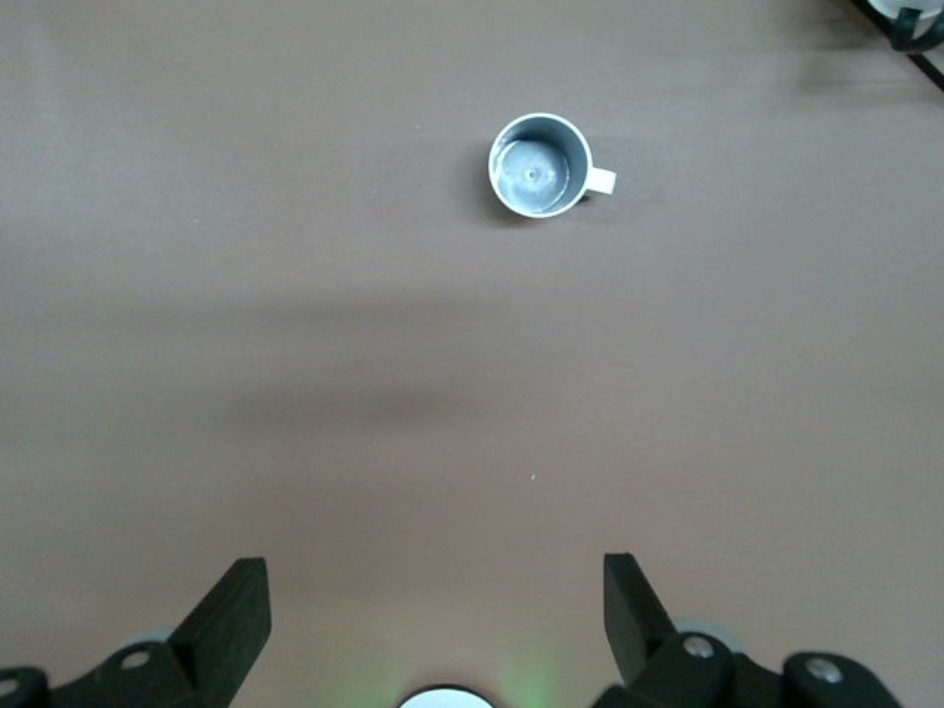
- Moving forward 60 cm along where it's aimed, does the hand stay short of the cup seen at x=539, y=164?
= no
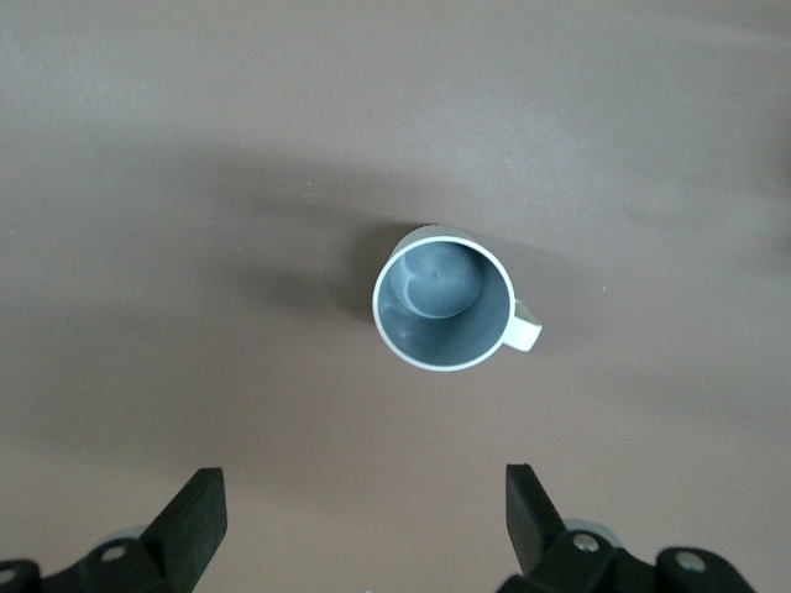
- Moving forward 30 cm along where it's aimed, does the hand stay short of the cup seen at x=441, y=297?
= no
